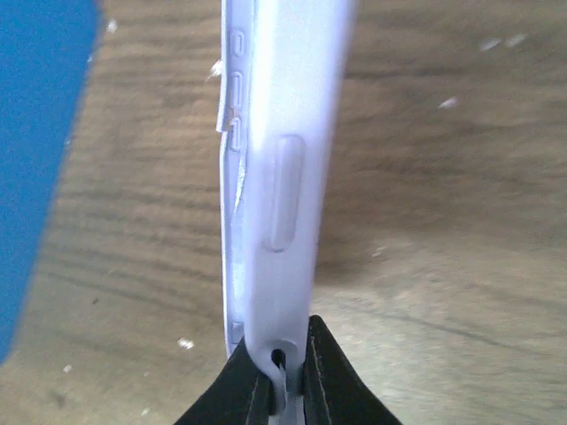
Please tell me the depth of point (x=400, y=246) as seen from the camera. 5.9 in
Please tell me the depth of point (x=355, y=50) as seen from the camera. 5.9 in
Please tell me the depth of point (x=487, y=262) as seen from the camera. 5.4 in
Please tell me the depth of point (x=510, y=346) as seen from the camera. 5.4 in
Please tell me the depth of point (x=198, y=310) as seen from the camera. 7.5 in
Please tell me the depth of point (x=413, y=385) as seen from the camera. 6.0 in
